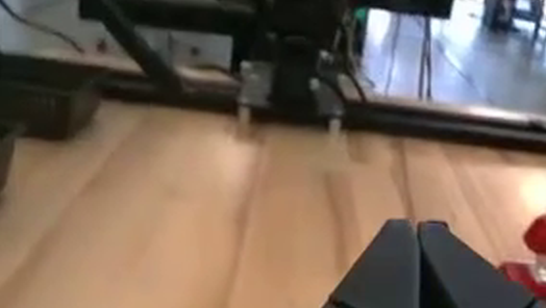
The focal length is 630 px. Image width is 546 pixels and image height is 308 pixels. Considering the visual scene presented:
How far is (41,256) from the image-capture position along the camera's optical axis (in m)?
0.444

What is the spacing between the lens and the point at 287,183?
1.932ft

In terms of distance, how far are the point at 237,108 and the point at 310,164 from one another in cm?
15.9

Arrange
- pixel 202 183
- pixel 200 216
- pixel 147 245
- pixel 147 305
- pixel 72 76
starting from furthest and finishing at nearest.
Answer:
pixel 72 76 → pixel 202 183 → pixel 200 216 → pixel 147 245 → pixel 147 305

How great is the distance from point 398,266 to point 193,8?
106.4 centimetres

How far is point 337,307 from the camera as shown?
0.238ft

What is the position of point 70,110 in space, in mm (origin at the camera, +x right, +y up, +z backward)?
(-188, 41, -620)

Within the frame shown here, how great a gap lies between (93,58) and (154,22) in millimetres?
278

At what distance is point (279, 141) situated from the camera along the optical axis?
2.257ft

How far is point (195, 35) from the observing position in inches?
45.51

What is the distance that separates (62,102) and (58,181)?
101 mm

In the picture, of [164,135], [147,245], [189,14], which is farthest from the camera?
[189,14]

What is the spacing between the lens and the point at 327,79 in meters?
0.777

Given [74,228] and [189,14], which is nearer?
[74,228]

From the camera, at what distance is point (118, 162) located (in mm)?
598

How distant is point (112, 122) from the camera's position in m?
0.692

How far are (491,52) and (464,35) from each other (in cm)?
28.2

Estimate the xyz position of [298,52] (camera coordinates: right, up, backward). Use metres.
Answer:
(0.032, 0.118, -0.735)

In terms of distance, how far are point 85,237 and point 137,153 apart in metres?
0.162

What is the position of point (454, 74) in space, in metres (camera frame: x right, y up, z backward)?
(1.320, 0.578, -4.389)

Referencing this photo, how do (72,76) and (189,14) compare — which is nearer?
(72,76)

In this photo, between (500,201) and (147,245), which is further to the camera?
(500,201)

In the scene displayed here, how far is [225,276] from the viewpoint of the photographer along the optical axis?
1.447 feet
